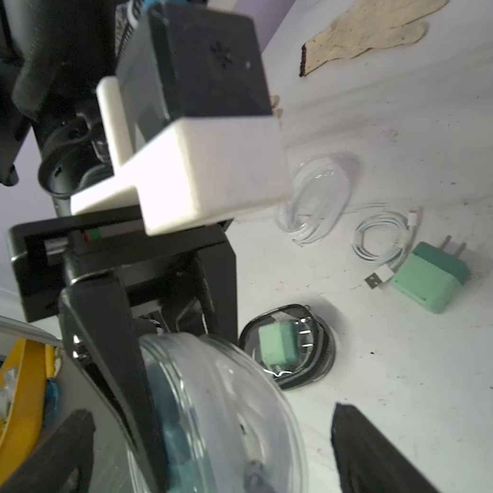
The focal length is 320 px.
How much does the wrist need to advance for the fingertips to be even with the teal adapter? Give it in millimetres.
174 mm.
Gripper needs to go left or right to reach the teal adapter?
Right.
